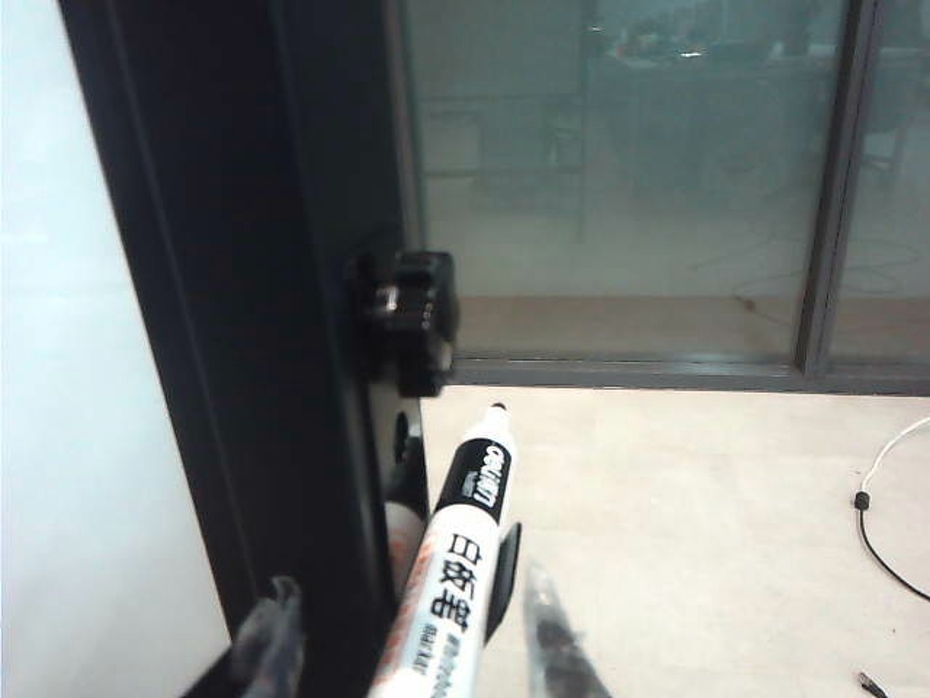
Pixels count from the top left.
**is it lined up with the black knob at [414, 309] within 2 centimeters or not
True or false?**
False.

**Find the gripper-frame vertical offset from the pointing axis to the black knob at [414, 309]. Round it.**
You'd move 4 centimeters up.

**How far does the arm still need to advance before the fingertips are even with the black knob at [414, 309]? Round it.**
It's 2 centimeters.

